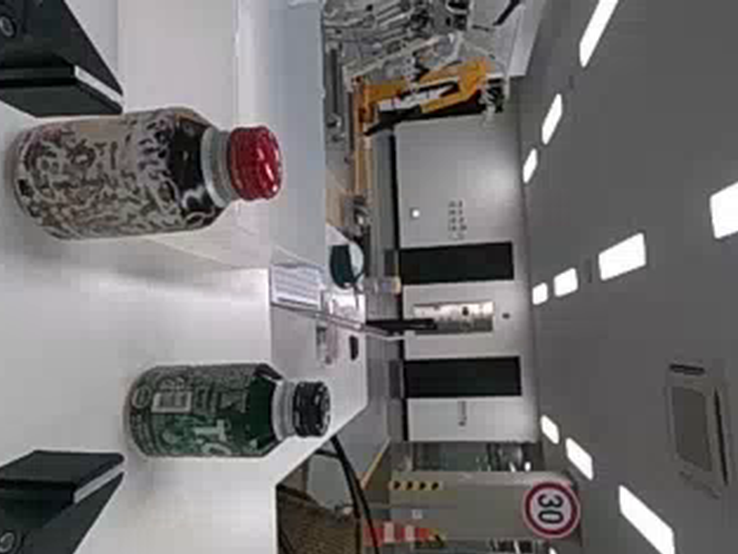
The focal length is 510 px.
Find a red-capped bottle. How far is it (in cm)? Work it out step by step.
Location: (119, 173)
Endpoints: (14, 187), (278, 158)
Apparent size = sqrt((278 - 14)^2 + (187 - 158)^2) = 266 px
True size ≈ 12.9 cm
Distance = focal length * true size / apparent size = 510 * 12.9 / 266 = 24.7 cm
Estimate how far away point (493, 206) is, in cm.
746.0
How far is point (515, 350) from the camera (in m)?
7.440
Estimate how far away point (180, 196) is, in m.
0.243
